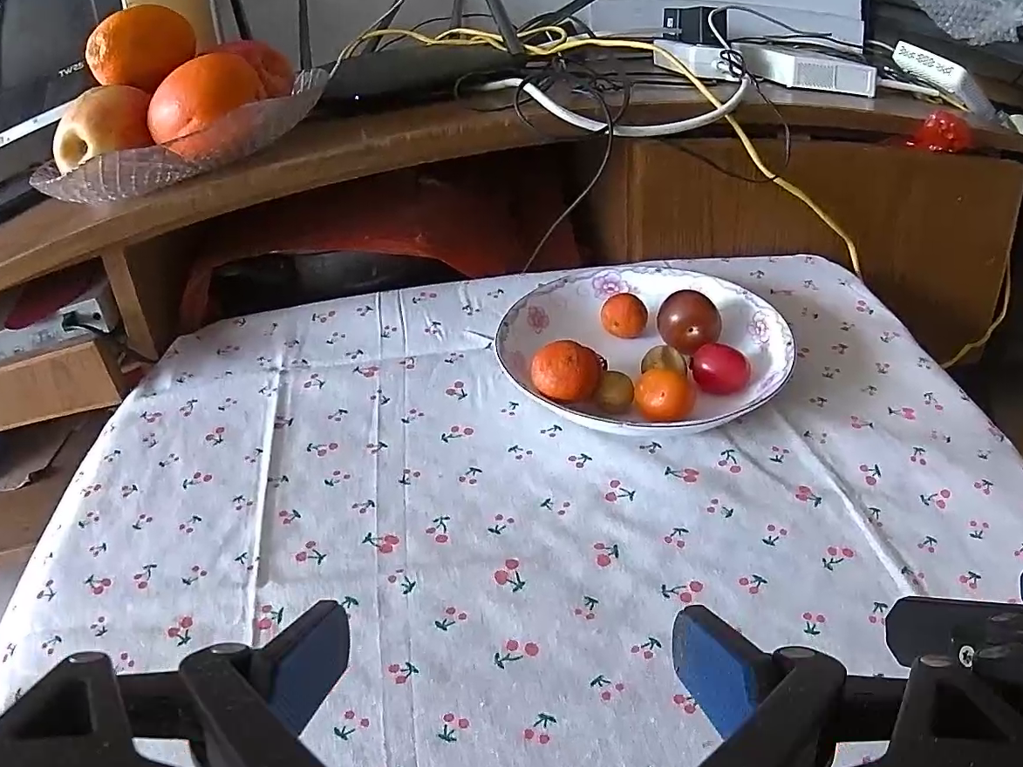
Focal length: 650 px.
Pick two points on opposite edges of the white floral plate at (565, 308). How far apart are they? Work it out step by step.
Actual size ≈ 17.7 cm
Opposite edges: (495, 349), (794, 349)
Apparent size = 794 - 495 = 299 px
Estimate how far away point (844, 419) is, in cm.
34.9
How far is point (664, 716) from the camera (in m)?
0.232
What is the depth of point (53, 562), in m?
0.299
